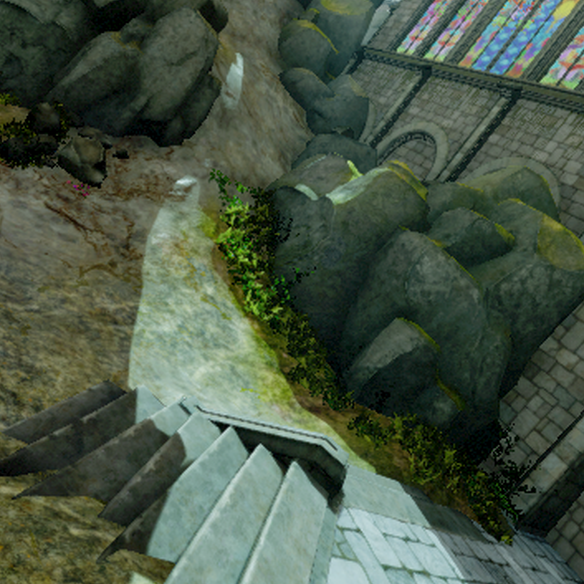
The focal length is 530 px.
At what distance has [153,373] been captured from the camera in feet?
29.6

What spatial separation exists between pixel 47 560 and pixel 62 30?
14.7m

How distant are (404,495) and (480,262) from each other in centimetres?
629

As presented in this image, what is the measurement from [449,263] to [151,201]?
24.6 ft

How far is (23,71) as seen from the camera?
1434cm

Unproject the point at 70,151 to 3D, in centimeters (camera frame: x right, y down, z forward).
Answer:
(-534, -343, 1229)

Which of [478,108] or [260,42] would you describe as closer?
[478,108]

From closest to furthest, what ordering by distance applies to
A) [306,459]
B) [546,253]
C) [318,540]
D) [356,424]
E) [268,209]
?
[318,540]
[306,459]
[356,424]
[546,253]
[268,209]

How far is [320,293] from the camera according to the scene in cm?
1410

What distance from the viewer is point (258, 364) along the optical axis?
11492 millimetres

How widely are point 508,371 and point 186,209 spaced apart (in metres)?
9.00

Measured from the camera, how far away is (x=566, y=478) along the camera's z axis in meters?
12.3

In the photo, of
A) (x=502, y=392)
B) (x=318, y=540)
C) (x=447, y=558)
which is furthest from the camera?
(x=502, y=392)

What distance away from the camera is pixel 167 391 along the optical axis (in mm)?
8760

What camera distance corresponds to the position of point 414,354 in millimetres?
11884

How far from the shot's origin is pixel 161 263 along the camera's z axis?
39.3 feet

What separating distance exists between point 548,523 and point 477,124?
41.1 feet

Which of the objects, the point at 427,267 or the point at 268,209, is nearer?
the point at 427,267

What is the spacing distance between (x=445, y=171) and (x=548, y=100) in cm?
405

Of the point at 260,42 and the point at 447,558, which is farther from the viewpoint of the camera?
the point at 260,42

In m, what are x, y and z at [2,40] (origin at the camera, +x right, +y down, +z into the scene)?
(-8.34, -7.25, 14.20)

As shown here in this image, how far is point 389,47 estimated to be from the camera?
81.9 feet

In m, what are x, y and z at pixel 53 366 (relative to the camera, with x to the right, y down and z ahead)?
(-3.32, 0.97, 7.57)
